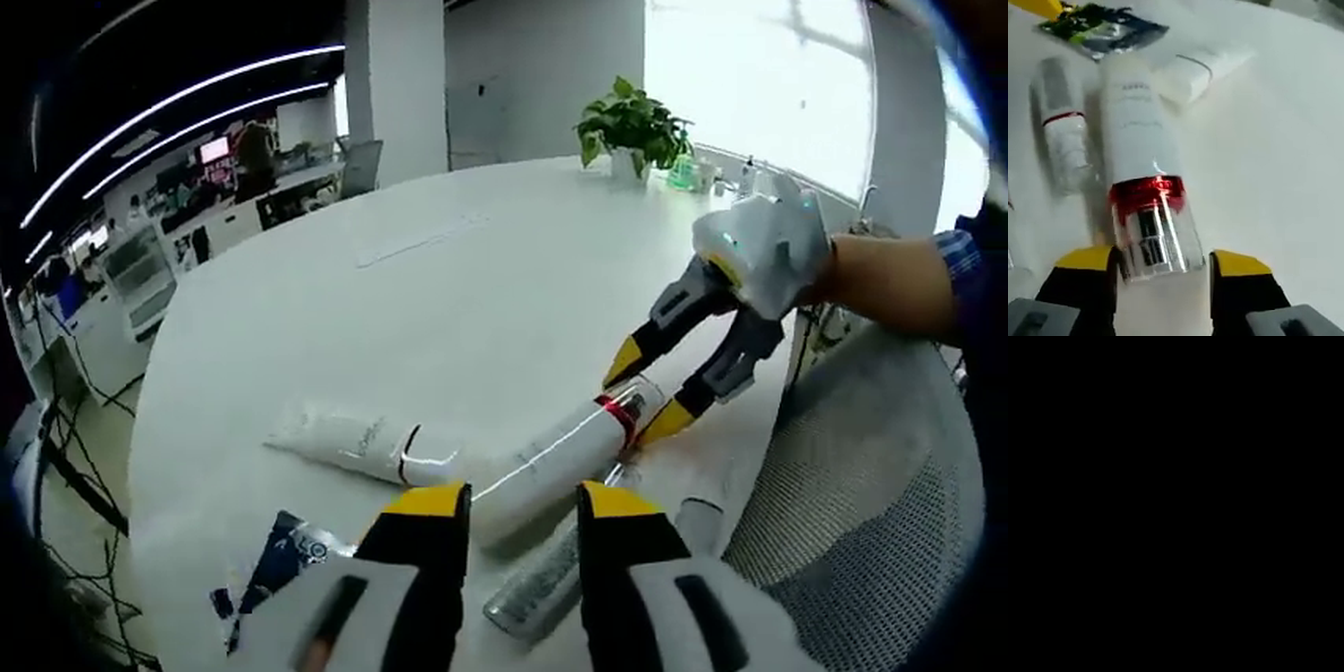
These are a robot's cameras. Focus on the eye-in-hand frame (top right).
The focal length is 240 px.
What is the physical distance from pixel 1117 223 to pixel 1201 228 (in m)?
0.06

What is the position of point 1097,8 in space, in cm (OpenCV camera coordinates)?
(-11.8, -24.3, 29.3)

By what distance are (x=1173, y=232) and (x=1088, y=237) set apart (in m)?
0.05

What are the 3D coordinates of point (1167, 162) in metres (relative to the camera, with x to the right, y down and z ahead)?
(-0.004, -0.003, 0.120)

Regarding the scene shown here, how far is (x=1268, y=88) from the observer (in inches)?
10.06

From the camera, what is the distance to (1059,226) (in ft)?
0.41

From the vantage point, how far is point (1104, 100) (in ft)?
0.46

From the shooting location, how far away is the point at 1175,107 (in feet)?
0.66

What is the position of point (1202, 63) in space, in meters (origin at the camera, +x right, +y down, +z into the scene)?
(0.024, -0.092, 0.198)

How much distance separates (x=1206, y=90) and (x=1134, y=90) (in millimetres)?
103

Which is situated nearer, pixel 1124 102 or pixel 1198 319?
pixel 1198 319

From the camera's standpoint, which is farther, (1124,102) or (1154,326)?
(1124,102)

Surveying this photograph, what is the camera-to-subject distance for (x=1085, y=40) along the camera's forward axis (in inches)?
9.23

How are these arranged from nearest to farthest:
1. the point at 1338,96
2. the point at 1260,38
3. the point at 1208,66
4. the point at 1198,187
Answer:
the point at 1198,187 < the point at 1208,66 < the point at 1338,96 < the point at 1260,38

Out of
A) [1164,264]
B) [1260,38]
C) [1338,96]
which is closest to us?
[1164,264]

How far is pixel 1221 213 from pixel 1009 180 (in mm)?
142

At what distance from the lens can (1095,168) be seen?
0.13 m

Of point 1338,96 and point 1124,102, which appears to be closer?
point 1124,102

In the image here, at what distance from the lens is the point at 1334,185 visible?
0.19 m

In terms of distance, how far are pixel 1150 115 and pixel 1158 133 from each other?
0.01m

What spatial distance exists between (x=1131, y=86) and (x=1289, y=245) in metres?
0.15

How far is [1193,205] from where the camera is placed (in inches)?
6.05

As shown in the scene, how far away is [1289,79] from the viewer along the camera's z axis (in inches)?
11.16
